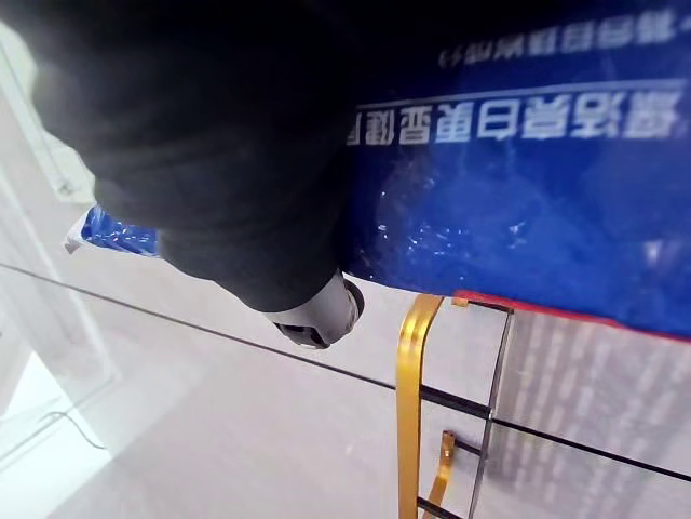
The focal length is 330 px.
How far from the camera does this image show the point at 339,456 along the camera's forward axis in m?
0.467

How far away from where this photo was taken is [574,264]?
5.9 centimetres

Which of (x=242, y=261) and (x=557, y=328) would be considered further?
(x=557, y=328)

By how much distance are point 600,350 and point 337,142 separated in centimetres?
26.7

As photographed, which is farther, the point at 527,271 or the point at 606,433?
the point at 606,433

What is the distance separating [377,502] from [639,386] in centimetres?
38.7

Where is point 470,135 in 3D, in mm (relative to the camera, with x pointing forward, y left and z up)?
(62, -25, 26)

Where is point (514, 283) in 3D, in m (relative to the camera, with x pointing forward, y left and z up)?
(0.067, -0.036, -0.002)

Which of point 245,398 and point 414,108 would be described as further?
point 245,398

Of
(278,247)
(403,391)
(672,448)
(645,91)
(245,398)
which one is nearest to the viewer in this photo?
(645,91)

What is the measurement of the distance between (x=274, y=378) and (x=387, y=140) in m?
0.433

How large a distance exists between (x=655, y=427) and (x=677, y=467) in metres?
0.043

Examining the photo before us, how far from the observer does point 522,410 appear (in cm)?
29.2

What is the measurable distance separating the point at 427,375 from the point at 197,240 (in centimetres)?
30.9

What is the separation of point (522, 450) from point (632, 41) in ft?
1.185

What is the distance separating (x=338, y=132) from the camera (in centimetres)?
6.4

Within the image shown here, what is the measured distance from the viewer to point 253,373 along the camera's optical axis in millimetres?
469

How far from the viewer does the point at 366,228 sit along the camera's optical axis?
7.7 cm

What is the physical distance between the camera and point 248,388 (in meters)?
0.491

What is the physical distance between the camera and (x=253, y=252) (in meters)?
0.069

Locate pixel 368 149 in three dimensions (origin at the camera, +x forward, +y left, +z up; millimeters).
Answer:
(70, -6, 26)

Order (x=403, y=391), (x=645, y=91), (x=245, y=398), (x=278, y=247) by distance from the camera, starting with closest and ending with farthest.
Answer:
(x=645, y=91) < (x=278, y=247) < (x=403, y=391) < (x=245, y=398)

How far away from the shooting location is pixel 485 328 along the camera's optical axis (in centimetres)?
27.3
